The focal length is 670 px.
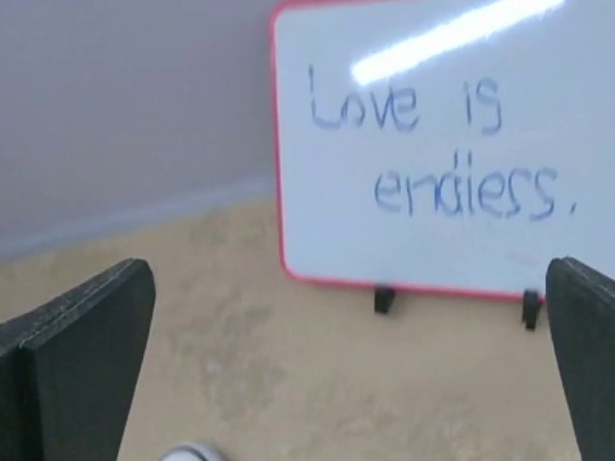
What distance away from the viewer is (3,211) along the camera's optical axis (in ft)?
3.15

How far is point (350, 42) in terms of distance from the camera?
0.67 metres

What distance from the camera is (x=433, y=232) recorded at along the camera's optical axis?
66.2 centimetres

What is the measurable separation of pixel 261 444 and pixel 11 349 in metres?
0.60

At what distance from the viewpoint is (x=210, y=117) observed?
829mm

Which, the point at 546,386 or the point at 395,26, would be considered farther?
the point at 395,26

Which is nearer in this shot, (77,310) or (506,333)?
(77,310)

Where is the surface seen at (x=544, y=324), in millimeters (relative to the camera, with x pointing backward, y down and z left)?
(-634, 90, -229)

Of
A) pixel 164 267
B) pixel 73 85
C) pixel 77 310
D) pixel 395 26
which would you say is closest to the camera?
pixel 77 310

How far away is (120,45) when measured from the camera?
753 mm

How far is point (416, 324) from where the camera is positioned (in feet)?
2.25

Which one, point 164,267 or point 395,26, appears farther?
point 164,267

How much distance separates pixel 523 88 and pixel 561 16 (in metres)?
0.07

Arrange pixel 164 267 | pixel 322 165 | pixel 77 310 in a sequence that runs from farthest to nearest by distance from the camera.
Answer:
pixel 164 267 > pixel 322 165 > pixel 77 310

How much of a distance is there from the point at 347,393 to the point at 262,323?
0.459 feet

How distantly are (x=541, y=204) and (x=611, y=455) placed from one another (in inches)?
20.73

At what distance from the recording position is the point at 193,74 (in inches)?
30.80

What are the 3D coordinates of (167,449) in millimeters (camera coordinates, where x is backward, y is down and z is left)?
(-698, 221, 141)

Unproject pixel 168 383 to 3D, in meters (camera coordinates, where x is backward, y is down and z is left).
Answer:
(-0.750, 0.166, 0.150)

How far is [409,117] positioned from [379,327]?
0.22m

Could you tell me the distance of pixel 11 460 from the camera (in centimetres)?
9.3

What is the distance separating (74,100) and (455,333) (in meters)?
0.52

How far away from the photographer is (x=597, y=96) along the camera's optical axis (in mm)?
567
